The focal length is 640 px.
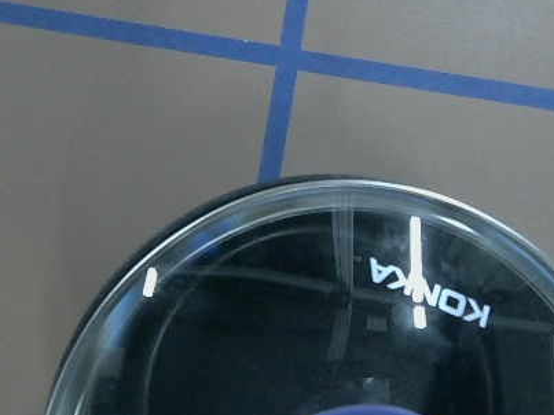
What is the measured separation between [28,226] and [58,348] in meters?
0.055

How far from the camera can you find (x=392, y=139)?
11.49 inches

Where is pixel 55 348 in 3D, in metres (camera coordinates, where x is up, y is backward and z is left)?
(-0.061, -0.285, 0.095)

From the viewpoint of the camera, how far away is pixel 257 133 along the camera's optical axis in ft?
0.961

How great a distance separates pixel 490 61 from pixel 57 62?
20.1 centimetres

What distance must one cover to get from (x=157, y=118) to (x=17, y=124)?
0.063m

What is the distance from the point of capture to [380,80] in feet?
0.966

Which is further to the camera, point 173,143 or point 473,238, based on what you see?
point 173,143

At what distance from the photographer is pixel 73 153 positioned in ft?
0.962

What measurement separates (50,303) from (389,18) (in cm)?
20.1

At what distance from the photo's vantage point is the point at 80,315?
0.939 feet

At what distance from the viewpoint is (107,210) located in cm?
29.1

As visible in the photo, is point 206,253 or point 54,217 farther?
point 54,217

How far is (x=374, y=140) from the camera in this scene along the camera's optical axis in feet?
0.958

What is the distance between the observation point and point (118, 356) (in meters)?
0.224

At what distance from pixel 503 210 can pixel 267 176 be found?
11.0 cm

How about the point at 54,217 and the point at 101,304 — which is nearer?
the point at 101,304

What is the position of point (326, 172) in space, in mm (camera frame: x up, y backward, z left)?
(16, -291, -23)

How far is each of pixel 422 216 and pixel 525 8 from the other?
0.458 ft

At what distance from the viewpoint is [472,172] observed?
29.0 centimetres

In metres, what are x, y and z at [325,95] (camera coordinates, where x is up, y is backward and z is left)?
(0.052, -0.294, -0.022)
